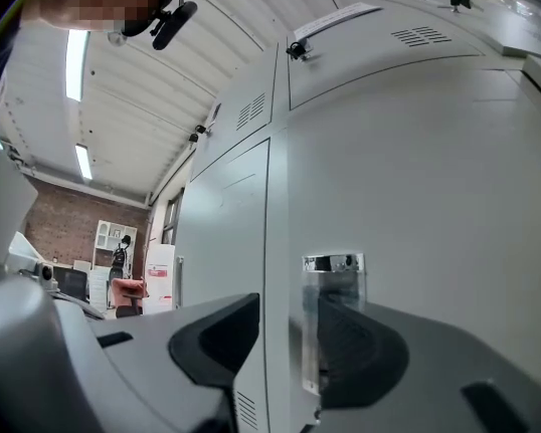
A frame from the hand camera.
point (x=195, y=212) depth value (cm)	28.3
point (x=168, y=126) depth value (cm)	187.0
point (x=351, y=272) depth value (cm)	10.3
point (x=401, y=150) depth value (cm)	8.3
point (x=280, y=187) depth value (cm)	15.3
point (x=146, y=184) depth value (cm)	336.9
